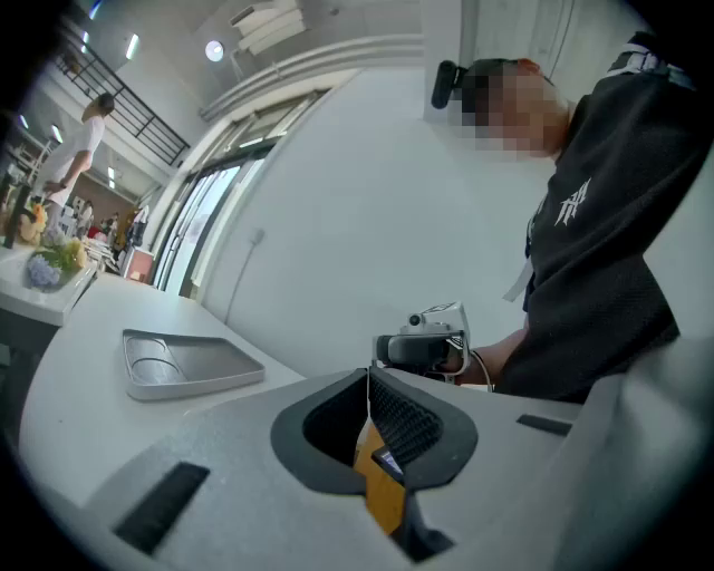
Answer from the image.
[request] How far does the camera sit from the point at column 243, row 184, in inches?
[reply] Around 61.9 inches
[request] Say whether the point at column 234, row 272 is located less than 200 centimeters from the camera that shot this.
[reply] Yep
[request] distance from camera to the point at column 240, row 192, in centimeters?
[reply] Around 154.0 centimeters
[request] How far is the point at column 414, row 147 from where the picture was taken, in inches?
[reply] Around 34.9 inches
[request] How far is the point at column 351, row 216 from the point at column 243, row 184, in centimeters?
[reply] Around 173.6 centimeters
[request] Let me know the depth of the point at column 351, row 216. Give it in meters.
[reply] Around 0.829 meters
